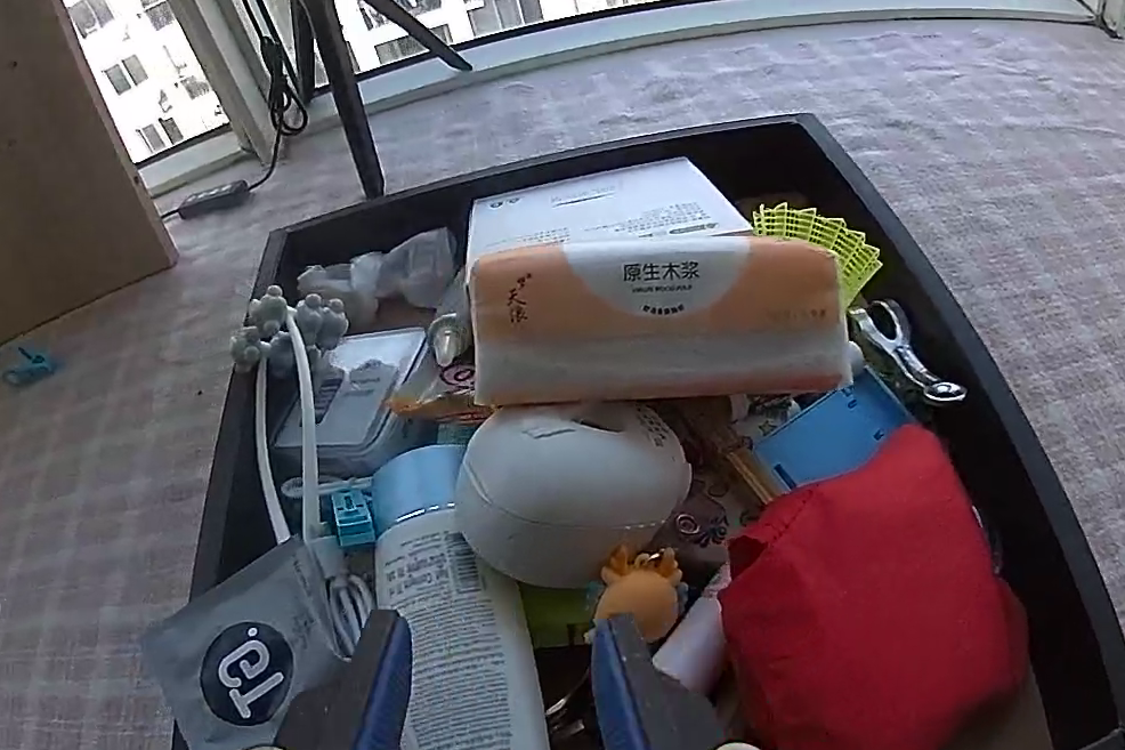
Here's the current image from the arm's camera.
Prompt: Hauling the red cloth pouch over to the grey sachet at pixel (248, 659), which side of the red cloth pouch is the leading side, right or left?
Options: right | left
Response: left

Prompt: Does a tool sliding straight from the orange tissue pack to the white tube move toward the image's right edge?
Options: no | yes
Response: no

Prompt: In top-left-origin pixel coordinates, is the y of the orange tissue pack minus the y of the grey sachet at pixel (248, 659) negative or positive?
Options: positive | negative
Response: negative

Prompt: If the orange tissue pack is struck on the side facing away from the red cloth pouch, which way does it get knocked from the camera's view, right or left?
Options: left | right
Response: right

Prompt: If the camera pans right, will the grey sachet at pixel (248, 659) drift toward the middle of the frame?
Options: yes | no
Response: no

